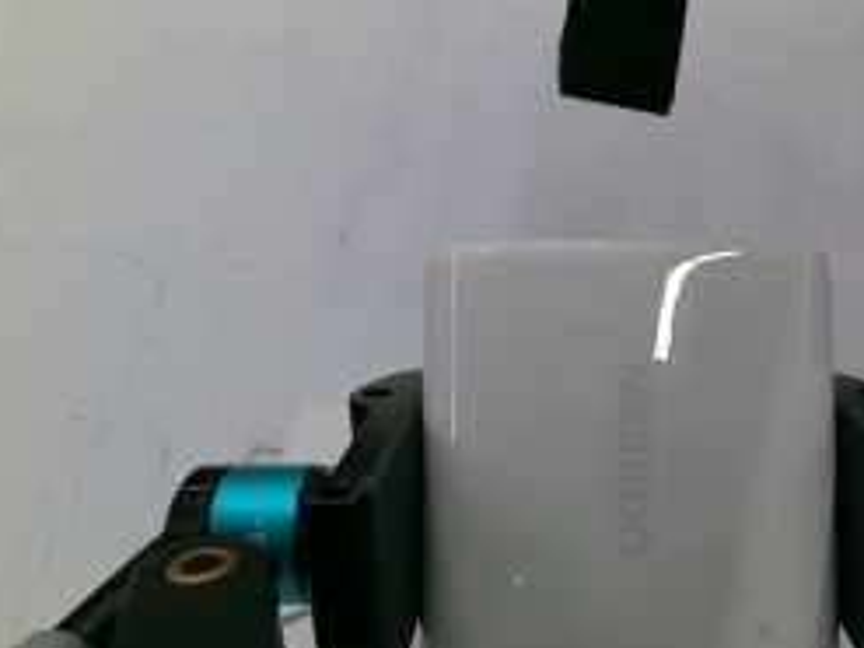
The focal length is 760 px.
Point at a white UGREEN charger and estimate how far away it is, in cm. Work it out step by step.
Pixel: (627, 359)
Edges: (428, 465), (830, 465)
Size in the image = 830 - 428 = 402 px
True size ~ 4.2 cm
Depth = focal length * true size / size in the image = 760 * 4.2 / 402 = 7.9 cm
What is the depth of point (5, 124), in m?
0.35
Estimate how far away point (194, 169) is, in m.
0.32
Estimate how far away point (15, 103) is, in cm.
35.4
